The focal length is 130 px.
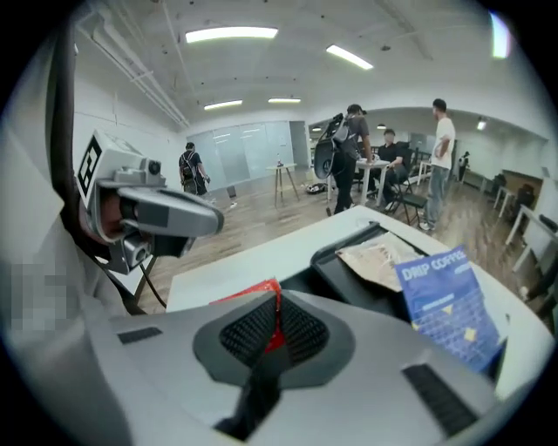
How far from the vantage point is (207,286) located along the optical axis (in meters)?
0.227

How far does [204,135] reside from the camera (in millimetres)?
3805

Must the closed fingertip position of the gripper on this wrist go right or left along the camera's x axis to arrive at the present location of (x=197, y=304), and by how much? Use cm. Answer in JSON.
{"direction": "left", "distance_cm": 14.2}

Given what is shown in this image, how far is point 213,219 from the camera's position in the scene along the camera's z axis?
0.110m

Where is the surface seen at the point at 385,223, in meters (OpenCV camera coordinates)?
(0.298, -0.006, 0.316)

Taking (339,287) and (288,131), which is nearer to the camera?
(339,287)

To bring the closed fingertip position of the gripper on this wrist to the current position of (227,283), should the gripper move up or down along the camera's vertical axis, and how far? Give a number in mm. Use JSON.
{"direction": "down", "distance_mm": 58}

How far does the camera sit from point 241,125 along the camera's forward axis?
4.199 m

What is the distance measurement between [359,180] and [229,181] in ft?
14.631

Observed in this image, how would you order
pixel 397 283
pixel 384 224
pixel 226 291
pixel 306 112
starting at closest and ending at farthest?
1. pixel 397 283
2. pixel 226 291
3. pixel 384 224
4. pixel 306 112

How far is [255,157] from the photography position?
488.7 centimetres

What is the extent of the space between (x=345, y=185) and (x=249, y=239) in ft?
4.508

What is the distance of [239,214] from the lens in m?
2.438

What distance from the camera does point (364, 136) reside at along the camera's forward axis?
1.175m

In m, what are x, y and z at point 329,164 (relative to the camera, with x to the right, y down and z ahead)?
(0.564, -0.717, 1.399)

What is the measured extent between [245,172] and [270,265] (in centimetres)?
539.4

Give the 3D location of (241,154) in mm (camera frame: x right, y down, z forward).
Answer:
(-1504, -2771, 4650)

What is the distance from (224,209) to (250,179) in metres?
2.846

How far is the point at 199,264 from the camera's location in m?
1.399

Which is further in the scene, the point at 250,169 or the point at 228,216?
the point at 250,169

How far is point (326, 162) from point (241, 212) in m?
1.752

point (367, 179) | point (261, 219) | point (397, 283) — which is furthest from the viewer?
point (261, 219)

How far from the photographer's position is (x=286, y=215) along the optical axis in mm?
2156

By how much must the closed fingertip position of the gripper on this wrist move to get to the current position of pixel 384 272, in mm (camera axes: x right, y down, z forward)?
(118, -3, 8)

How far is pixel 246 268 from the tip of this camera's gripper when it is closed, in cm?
16.9

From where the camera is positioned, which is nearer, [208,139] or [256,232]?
[256,232]

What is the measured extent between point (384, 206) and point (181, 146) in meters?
5.899
